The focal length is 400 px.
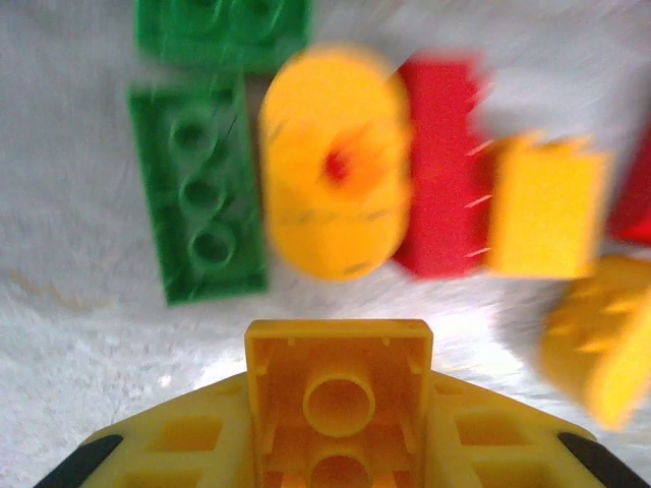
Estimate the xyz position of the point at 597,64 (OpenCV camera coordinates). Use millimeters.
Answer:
(99, -67, 147)

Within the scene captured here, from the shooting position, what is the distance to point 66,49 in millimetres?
125

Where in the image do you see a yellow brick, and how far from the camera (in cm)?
[339,391], 7.4 cm

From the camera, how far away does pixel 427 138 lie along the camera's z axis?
0.113 metres

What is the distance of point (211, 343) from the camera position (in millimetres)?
146

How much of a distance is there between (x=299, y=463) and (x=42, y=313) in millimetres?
115

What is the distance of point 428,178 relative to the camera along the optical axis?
0.375 ft

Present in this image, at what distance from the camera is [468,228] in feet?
0.385

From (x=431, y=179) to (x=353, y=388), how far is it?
2.60 inches

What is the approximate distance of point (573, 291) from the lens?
0.508 feet

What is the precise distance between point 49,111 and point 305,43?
86 mm

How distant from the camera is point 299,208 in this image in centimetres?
11.0

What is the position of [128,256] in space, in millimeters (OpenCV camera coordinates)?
(-70, 4, 137)

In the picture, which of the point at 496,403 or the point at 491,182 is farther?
the point at 491,182

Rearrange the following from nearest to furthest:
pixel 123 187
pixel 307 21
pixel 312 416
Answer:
pixel 312 416 < pixel 307 21 < pixel 123 187

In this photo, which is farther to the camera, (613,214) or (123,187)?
(613,214)

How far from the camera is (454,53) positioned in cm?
14.0

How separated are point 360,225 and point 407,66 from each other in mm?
47
